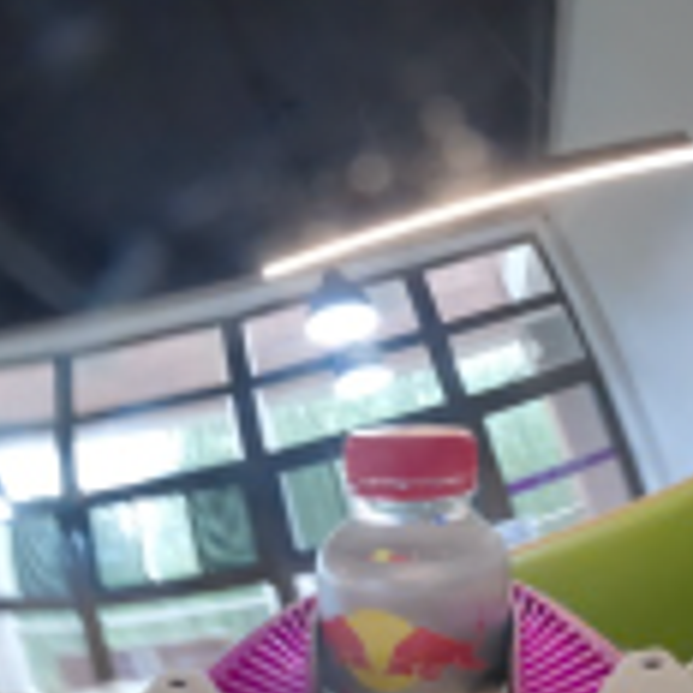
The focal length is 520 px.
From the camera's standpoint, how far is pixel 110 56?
79.82 inches

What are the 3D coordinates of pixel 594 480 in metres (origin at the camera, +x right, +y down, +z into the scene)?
(1.597, 0.863, 3.038)

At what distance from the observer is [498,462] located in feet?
10.295

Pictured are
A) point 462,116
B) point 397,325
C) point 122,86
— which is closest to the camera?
point 122,86

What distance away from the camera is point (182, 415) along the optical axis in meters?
3.328

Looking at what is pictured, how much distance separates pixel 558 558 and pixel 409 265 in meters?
2.923

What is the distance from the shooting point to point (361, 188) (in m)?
3.123

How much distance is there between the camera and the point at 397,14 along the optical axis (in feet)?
7.184

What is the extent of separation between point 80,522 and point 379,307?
2.548 meters

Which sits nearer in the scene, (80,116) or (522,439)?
(80,116)

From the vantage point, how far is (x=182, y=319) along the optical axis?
3.522 metres

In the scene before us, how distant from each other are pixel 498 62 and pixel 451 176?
843 millimetres

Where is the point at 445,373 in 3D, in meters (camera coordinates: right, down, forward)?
(0.652, 0.175, 3.434)

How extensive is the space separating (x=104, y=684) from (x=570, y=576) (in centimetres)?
302.1

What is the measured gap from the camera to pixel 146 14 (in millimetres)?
1902

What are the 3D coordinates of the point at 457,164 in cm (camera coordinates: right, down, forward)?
(66.1, -114.8, 307.3)

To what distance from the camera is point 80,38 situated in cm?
187.4

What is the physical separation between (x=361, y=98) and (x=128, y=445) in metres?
2.567

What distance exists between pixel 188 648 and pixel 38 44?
3.385 meters

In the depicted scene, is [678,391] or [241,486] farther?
[241,486]

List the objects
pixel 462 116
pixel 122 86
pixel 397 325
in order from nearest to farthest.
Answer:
pixel 122 86 → pixel 462 116 → pixel 397 325

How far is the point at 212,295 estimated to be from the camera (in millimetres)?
3594

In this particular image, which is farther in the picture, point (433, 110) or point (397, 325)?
point (397, 325)
